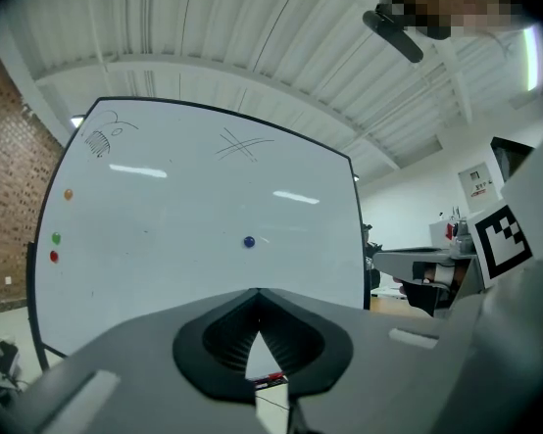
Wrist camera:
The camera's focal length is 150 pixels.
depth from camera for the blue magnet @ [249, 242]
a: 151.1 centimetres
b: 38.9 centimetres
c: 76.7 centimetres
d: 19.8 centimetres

b

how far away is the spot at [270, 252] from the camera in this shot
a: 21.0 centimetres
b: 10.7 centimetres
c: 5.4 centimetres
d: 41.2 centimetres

d

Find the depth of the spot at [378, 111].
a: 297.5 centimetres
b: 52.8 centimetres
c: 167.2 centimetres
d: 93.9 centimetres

c

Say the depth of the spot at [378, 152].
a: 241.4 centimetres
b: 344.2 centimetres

a

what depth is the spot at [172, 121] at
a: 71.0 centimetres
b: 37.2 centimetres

b

